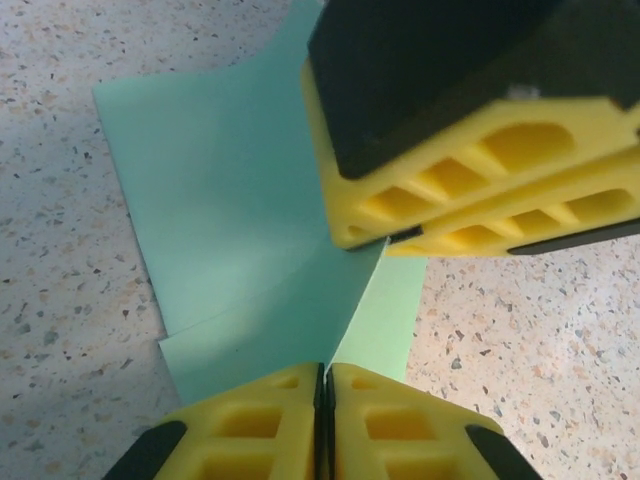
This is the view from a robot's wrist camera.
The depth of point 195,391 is 10.5cm.
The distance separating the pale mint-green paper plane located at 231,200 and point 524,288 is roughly 11.1cm.
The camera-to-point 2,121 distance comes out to 12.8cm.
